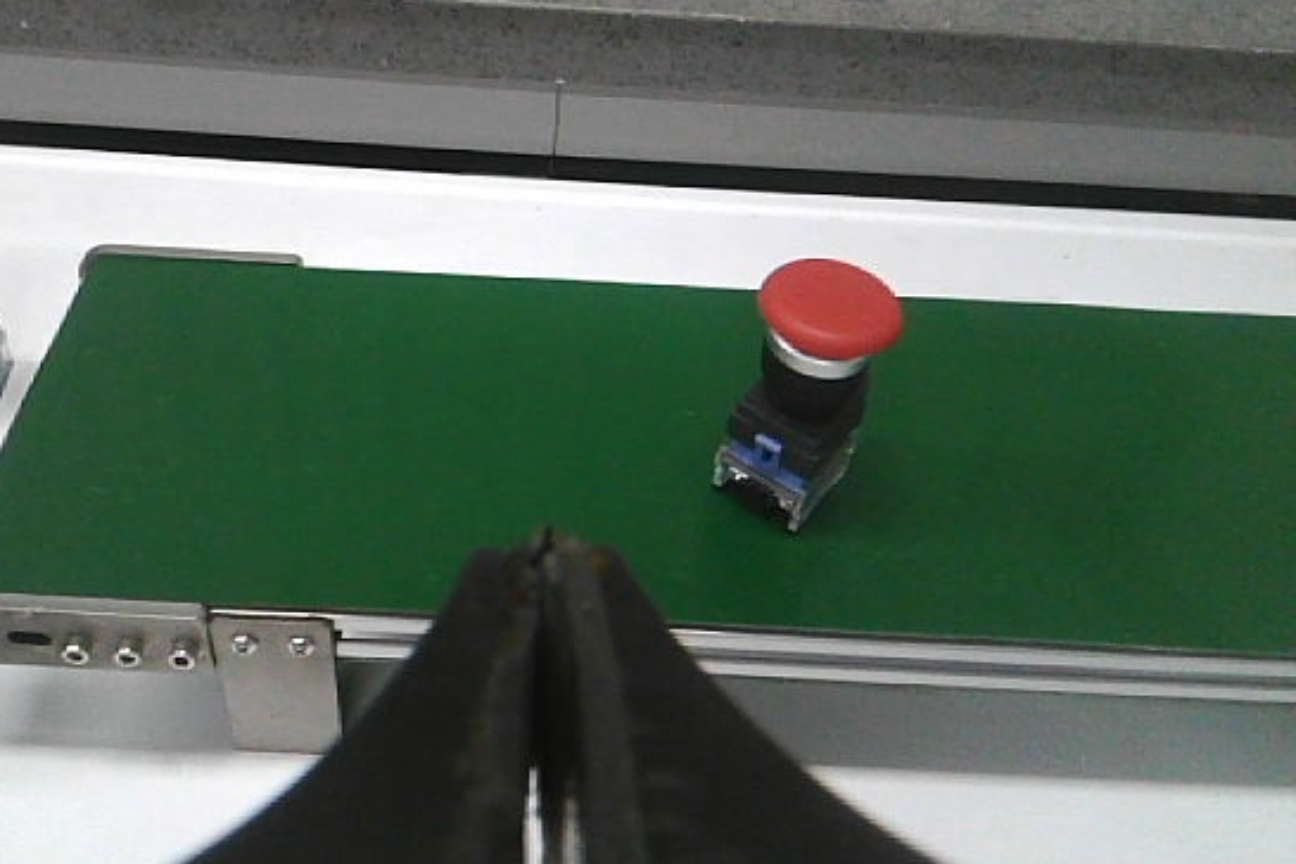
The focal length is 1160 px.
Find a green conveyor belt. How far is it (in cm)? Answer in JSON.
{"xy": [269, 435], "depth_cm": 36.6}
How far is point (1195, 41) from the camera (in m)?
0.54
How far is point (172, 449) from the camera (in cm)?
35.9
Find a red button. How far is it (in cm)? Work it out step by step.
Position in the image: (829, 309)
Edge pixels: (760, 309), (900, 309)
Span in pixels = 900 - 760 = 140 px
Real span ≈ 3.7 cm
Depth = focal length · real span / span in pixels = 1160 · 3.7 / 140 = 30.7 cm
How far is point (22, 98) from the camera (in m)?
0.58
